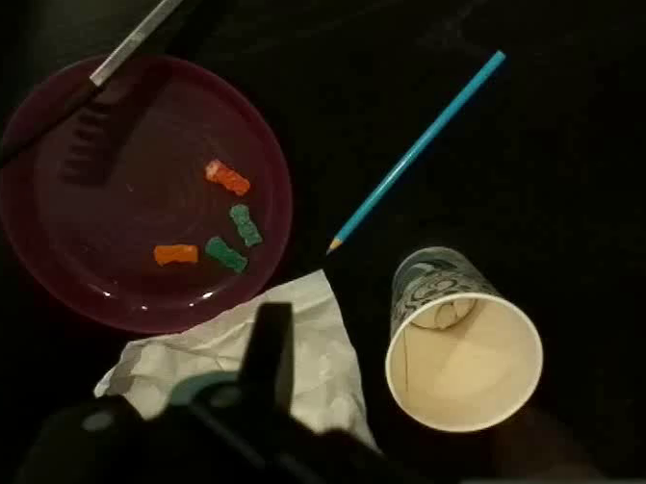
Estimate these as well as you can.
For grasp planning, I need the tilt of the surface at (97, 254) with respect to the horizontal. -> 1 degree
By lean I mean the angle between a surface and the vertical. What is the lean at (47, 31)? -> 90 degrees
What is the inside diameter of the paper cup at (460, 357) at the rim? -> 8 centimetres
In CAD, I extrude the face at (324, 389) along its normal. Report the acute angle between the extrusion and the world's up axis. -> 21 degrees
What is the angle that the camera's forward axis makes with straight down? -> 19 degrees
